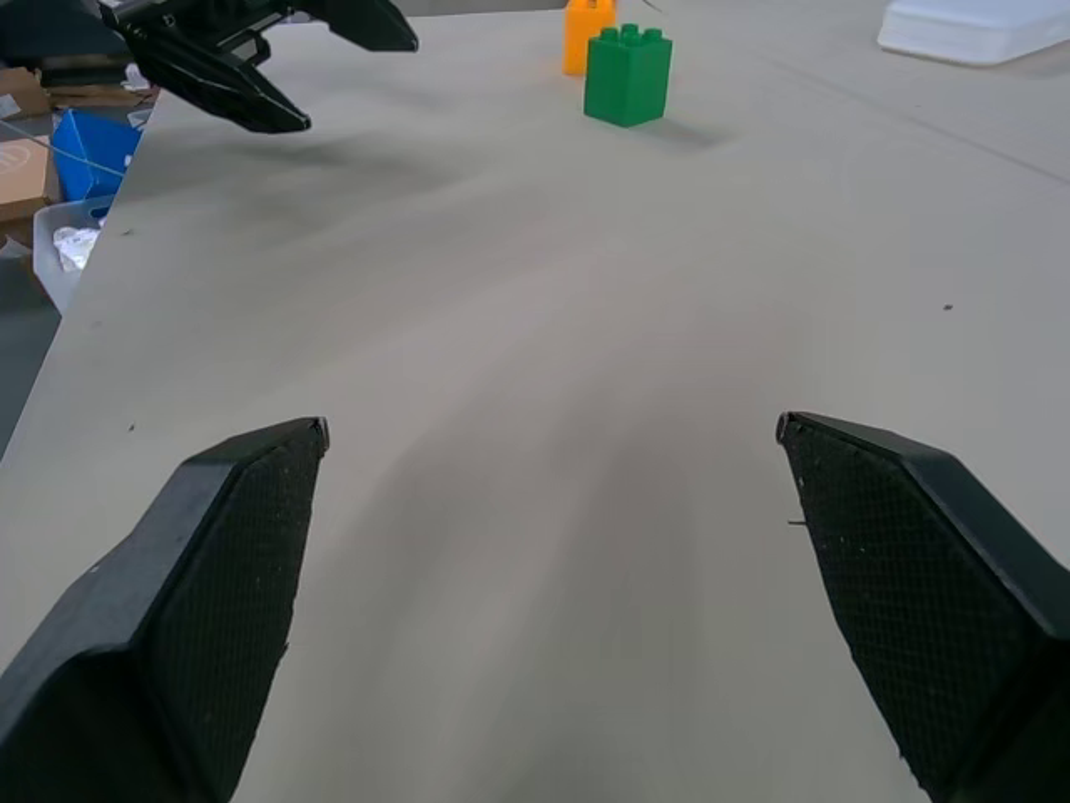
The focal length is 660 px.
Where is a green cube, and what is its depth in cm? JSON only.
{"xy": [626, 87], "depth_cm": 32.5}
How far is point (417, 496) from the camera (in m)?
0.148
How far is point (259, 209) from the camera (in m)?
0.263
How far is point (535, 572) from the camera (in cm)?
13.2
